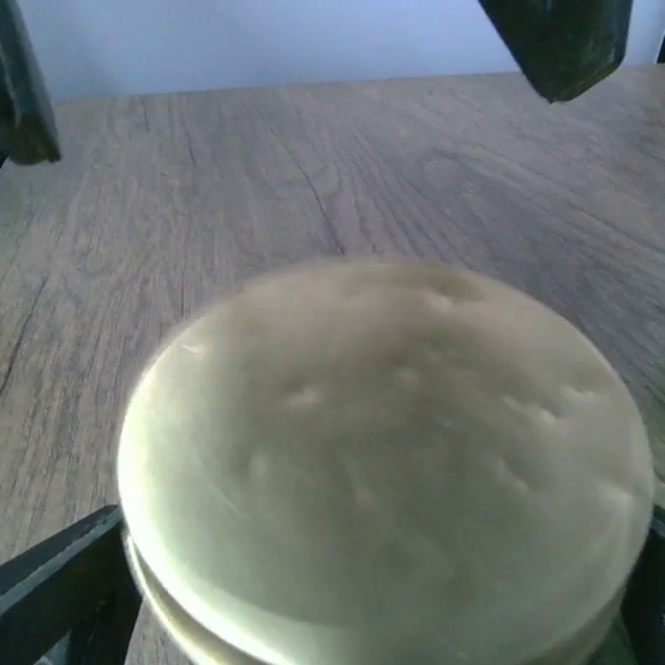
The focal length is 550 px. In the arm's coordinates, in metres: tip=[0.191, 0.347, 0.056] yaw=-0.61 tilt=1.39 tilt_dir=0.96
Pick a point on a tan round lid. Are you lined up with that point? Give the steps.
Tan round lid: at (386, 472)
Spot straight below the gripper: (377, 537)
Offset right in the picture: about 0.001 m
Offset up in the picture: about -0.004 m
Picture right, in the arm's axes = (cos(yaw), sin(yaw)) = (cos(-0.61), sin(-0.61)) = (0.820, -0.573)
Picture up, in the arm's axes = (-sin(yaw), cos(yaw)) = (0.573, 0.820)
Move = offset right * picture right + offset up * picture up = 0.001 * (0.820, -0.573) + (-0.004) * (0.573, 0.820) = (-0.001, -0.004) m
Goal = tip + move = (0.191, 0.347) + (-0.001, -0.004) = (0.190, 0.343) m
Length of the move = sqrt((-0.001)^2 + (-0.004)^2) = 0.004 m
Lined up (within 0.02 m)? 0.004 < 0.02, so yes
